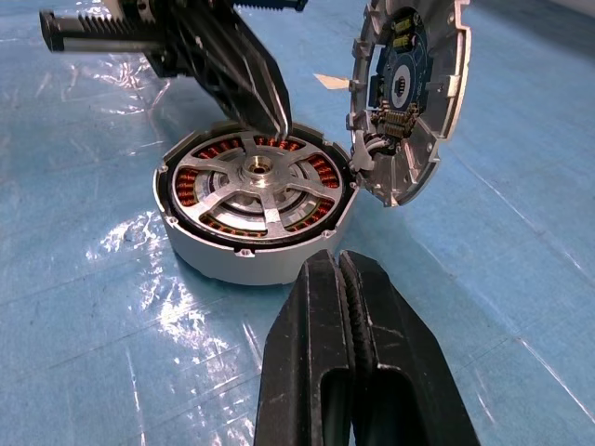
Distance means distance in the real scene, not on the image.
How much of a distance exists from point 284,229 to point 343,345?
9.6 centimetres

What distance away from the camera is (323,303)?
72 millimetres

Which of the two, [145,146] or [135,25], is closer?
[135,25]

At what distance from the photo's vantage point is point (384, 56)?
15.8 cm

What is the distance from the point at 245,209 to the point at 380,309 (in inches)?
4.04

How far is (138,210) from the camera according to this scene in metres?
0.21

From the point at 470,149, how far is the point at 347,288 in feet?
0.80

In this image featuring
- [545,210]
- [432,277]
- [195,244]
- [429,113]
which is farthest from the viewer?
[545,210]

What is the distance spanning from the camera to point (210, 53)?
0.15 metres

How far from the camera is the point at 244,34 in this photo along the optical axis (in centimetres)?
15.6

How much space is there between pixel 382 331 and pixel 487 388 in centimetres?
12.5

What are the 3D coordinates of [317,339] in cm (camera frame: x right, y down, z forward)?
(0.4, 2.0, 6.3)

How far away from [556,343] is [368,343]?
0.535 ft

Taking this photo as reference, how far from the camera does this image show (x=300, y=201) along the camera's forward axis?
0.554ft

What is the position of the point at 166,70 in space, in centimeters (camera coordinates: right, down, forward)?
(-6.5, -8.0, 18.8)

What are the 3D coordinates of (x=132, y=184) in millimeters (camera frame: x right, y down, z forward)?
(-97, -25, 223)

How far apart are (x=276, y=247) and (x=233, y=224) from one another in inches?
0.84

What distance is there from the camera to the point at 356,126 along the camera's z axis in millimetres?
177

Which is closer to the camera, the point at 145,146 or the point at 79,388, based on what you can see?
the point at 79,388

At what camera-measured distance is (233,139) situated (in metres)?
0.19

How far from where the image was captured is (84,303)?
169 millimetres

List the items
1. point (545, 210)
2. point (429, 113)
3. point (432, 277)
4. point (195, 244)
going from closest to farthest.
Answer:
point (429, 113) < point (195, 244) < point (432, 277) < point (545, 210)

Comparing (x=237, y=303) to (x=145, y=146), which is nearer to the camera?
(x=237, y=303)
